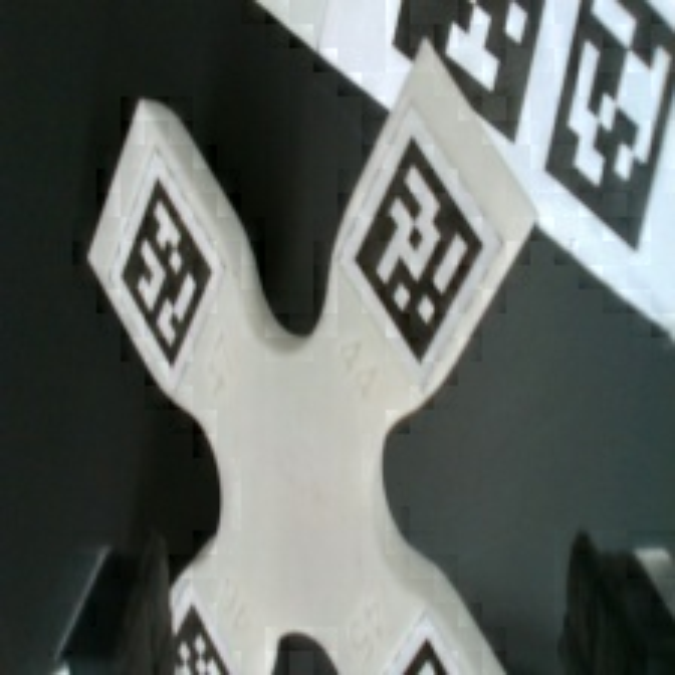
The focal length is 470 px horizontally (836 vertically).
### Tell me how far into the scene the spot at (519, 592) sits, measured from the camera.
Close to 18.3 centimeters.

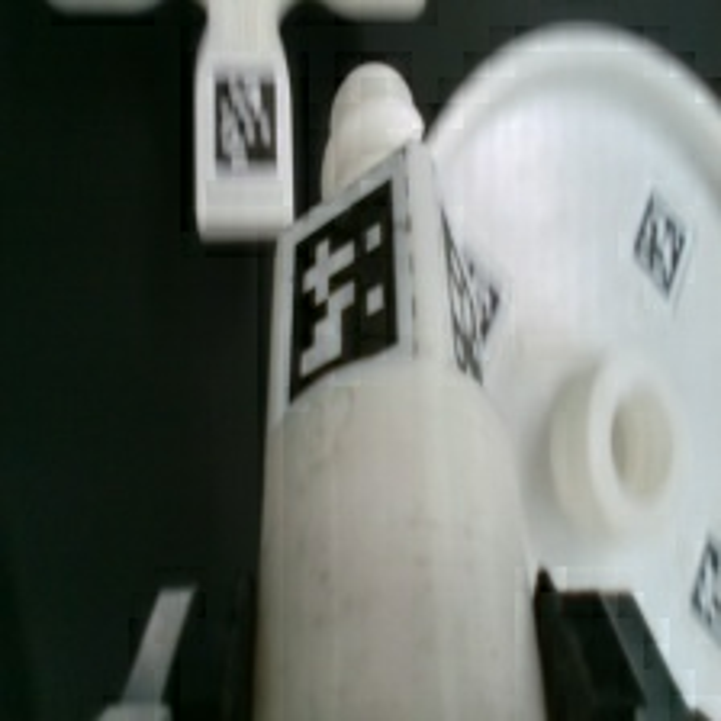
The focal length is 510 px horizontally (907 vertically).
### Tell me how far into the scene the spot at (69, 94) sits, measured from the camera.
Close to 19.8 centimeters.

